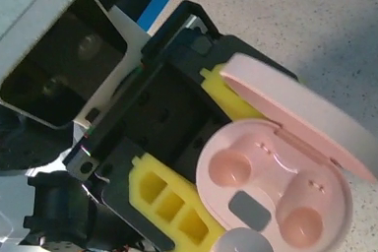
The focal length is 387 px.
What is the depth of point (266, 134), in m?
0.14
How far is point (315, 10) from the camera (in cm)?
47.7
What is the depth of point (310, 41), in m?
0.47
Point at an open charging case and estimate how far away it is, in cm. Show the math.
Location: (275, 190)
Edge pixels: (221, 129), (352, 212)
Span in pixels = √((352 − 221)² + (212 − 129)²) = 155 px
Actual span ≈ 5.5 cm
Depth = focal length × actual span / span in pixels = 387 × 5.5 / 155 = 13.7 cm
